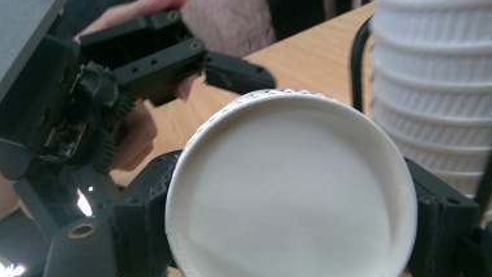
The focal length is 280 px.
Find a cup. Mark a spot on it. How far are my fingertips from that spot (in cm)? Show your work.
Where the fingertips would meet: at (276, 174), depth ~ 11.2 cm
Cup: at (291, 199), depth ~ 7.1 cm
Forward = object depth - fingertip depth = 7.1 - 11.2 = -4.1 cm
Right of the fingertips ~ 0.1 cm
Down from the fingertips ~ 0.3 cm
Straight-line distance = sqrt(forward**2 + right**2 + down**2) = sqrt((-4.1)**2 + 0.1**2 + 0.3**2) = 4.1 cm
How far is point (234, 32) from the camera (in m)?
1.228
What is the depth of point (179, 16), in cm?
15.6
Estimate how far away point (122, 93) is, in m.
0.147
